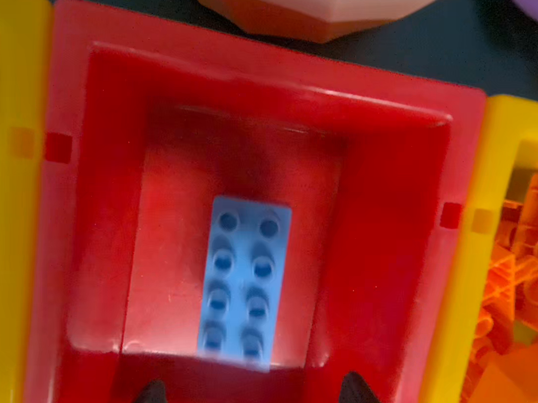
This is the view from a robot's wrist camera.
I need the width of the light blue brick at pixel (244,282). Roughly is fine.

Roughly 3 cm

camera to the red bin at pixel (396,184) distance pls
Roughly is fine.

Roughly 12 cm

